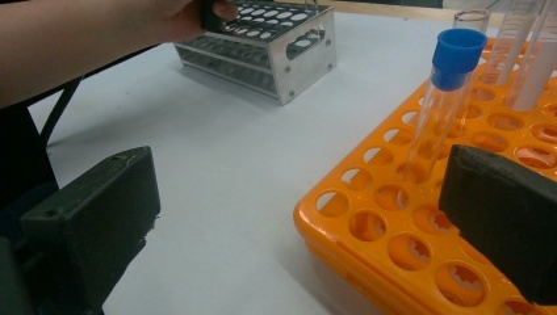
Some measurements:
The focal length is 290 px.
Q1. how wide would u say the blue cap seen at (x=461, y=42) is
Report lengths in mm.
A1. 15

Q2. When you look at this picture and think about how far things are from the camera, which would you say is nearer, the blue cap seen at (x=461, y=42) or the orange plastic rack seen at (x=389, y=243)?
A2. blue cap

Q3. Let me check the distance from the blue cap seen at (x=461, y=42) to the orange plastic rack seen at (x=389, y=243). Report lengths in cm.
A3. 9.1

